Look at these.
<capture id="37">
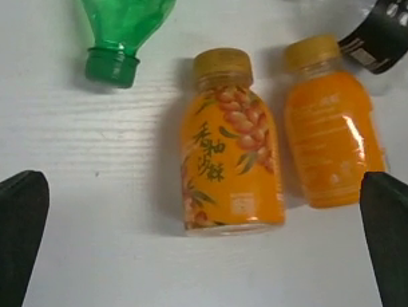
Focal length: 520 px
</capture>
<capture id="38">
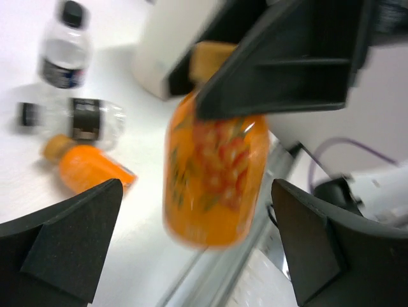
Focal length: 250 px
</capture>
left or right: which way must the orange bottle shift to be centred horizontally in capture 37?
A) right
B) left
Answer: B
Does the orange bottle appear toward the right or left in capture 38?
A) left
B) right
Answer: A
